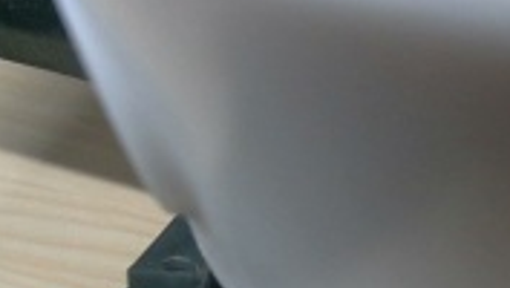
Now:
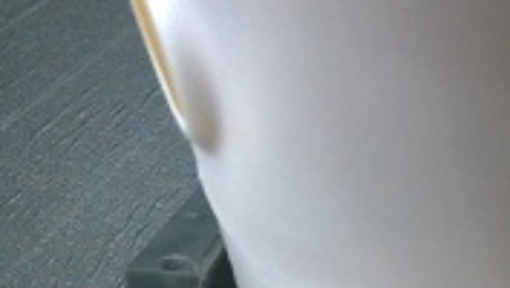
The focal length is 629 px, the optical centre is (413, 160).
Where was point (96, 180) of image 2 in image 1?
out of view
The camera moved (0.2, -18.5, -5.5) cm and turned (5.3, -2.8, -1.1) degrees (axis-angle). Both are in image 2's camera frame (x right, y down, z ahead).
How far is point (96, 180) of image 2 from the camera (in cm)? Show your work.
In image 1: out of view, so can't triangulate
Depth by eye: about 18.9 cm
